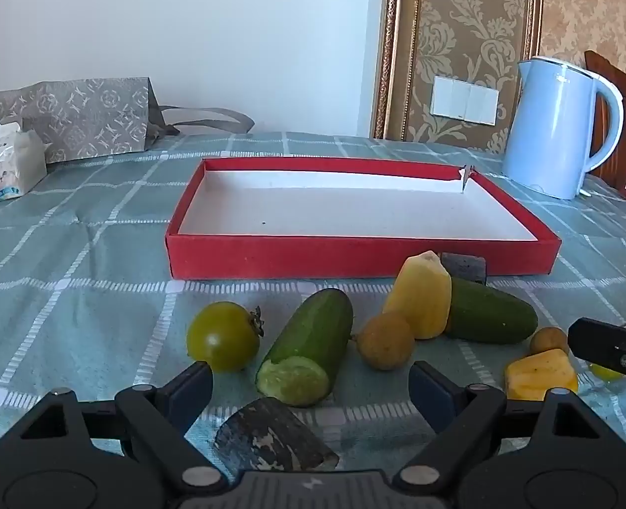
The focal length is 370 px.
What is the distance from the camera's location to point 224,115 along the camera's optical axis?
0.622 m

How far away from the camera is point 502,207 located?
35.9 cm

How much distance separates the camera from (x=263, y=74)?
2.480ft

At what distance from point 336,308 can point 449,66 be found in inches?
29.15

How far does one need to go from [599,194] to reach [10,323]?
0.922 metres

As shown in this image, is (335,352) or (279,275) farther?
(279,275)

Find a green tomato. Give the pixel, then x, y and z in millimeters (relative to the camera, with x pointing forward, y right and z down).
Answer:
(223, 337), at (166, -41, 38)

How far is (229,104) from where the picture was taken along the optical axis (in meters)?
0.776

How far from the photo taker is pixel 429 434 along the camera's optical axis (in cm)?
15.2

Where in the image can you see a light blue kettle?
(559,131)

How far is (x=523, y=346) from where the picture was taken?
207 millimetres

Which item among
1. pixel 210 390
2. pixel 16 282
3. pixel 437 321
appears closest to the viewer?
pixel 210 390

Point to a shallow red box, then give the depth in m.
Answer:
[355,257], 0.245 m

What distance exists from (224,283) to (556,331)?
216 millimetres

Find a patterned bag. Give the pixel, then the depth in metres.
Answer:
(82,118), 0.461 metres

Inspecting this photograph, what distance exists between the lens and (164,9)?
2.110 feet

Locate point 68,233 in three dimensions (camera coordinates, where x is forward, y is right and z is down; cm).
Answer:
(29.2, -22.7, -2.3)

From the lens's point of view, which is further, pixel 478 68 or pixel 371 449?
pixel 478 68

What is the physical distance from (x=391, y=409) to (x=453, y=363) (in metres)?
0.054

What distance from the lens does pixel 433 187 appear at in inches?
16.83

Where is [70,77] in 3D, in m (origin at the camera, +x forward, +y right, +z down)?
(0.667, -0.566, -0.428)
